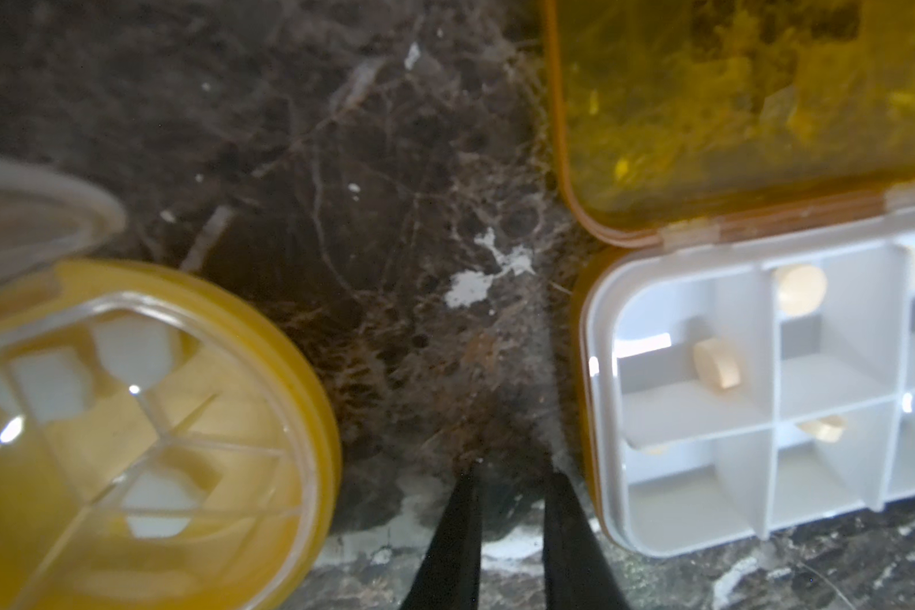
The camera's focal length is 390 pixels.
(1) How should I move, left or right, to get my gripper in line with the round yellow pillbox at [131, 423]? Answer in a sentence.
Solution: It's left for the round yellow pillbox at [131, 423].
(2) how much to nudge the hand left or right for the white pillbox at [801, 386]
(in meters) Tell me briefly.
Solution: Around 0.066 m right.
(3) Which direction, up or down in its own view, must the hand go to point right at the white pillbox at [801, 386]? Tell me briefly.
Solution: Up from the camera's view.
(4) In the direction the gripper is pointing, how far off is the white pillbox at [801, 386]? (in meters) Tell me briefly.
Solution: 0.006 m or so.
